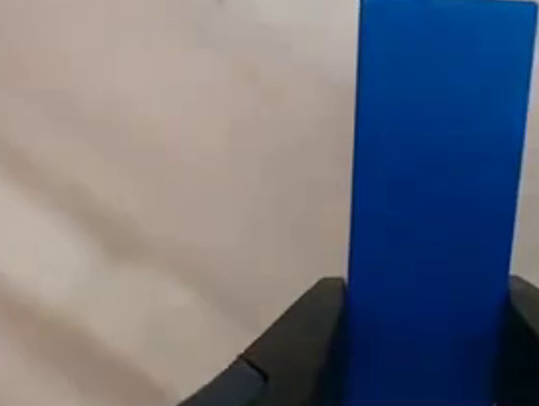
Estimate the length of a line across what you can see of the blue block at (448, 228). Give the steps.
Actual size ≈ 2.4 cm
Edge pixels: (350, 223), (511, 232)
Size in the image = √((511 − 350)² + (232 − 223)²) = 161 px
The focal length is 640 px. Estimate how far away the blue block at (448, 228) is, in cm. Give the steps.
Distance from the camera = focal length × actual size ÷ size in the image = 640 × 2.4 ÷ 161 = 9.5 cm
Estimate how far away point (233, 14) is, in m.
0.22
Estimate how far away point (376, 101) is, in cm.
9.1
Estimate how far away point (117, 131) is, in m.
0.23
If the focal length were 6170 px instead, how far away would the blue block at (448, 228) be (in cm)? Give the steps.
Distance from the camera = focal length × actual size ÷ size in the image = 6170 × 2.4 ÷ 161 = 92.0 cm
